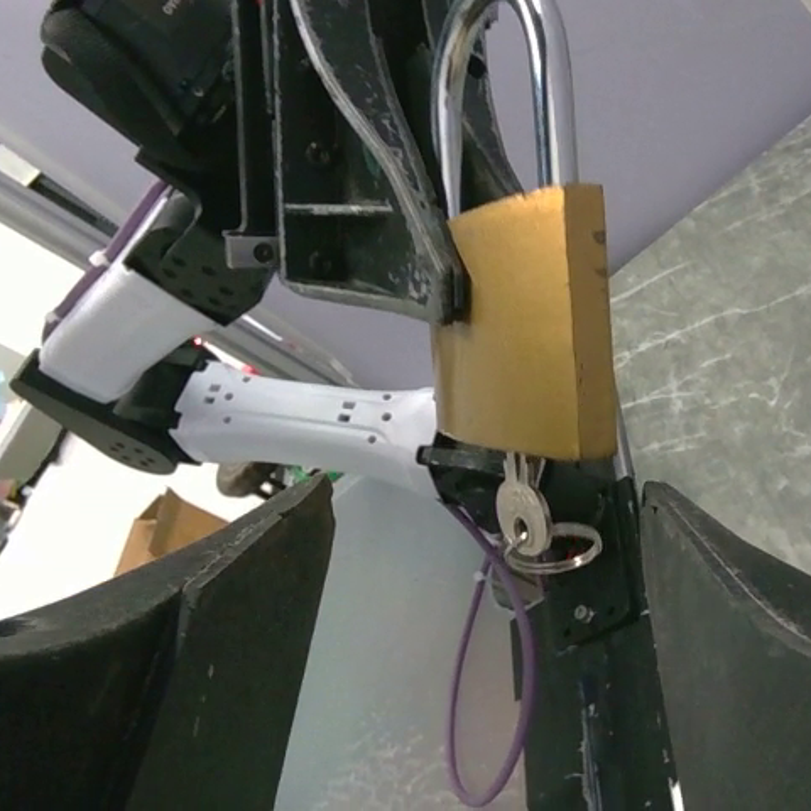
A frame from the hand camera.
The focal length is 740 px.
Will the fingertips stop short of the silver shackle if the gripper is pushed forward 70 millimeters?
Nope
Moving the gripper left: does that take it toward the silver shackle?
Nope
